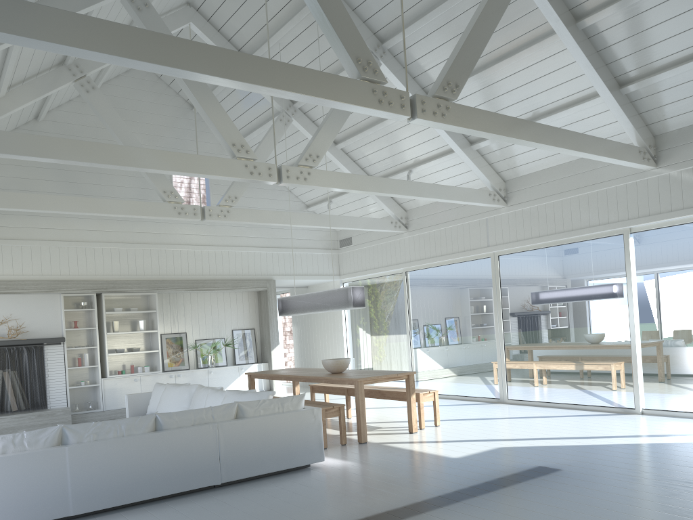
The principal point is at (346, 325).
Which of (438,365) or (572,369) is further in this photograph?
(438,365)

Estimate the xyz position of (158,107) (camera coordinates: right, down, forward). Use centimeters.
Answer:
(-341, -396, 1082)

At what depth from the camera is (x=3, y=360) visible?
9.22m

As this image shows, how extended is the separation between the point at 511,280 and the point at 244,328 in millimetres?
5428

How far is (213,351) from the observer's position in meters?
11.2

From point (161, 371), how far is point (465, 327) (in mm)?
5428

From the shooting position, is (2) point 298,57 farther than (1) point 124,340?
No

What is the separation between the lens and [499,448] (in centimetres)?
620

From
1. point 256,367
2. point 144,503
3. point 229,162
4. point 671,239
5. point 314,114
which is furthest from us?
point 256,367

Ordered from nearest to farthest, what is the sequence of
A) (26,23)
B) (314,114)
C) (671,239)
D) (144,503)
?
(26,23), (144,503), (671,239), (314,114)

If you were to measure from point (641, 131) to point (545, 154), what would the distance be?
1.43m

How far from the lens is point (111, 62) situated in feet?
12.2

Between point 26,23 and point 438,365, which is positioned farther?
point 438,365

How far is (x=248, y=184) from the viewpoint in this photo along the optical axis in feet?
30.4

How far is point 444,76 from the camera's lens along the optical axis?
5266mm

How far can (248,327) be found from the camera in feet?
39.6

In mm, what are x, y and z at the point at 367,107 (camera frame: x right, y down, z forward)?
(170, -1730, 4747)

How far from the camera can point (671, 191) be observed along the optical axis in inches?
285

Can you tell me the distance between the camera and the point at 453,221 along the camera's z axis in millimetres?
10162

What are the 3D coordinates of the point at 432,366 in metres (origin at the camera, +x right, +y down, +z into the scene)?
(1.56, 0.74, 10.81)

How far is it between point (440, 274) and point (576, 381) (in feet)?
10.3

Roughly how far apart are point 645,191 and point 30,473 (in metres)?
7.36

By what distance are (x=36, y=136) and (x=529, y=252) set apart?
664 cm
